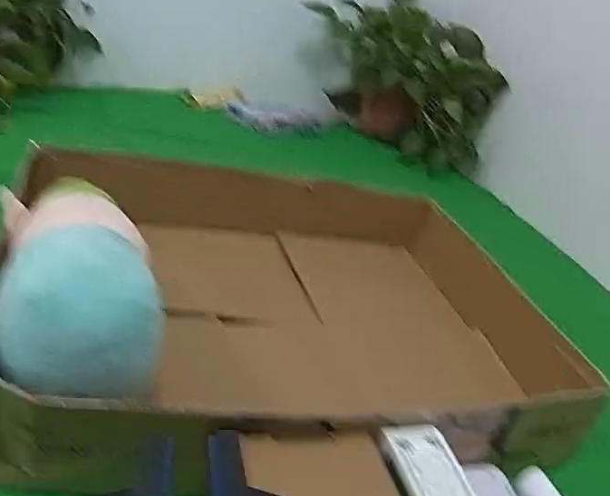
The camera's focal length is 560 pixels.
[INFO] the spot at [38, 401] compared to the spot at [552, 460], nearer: The spot at [38, 401]
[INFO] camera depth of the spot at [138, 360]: 30.5 cm
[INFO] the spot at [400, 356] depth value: 50.5 cm
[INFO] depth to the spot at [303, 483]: 28.0 cm
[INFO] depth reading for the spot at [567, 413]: 40.1 cm
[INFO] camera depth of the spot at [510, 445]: 39.0 cm
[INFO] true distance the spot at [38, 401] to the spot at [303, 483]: 14.7 cm
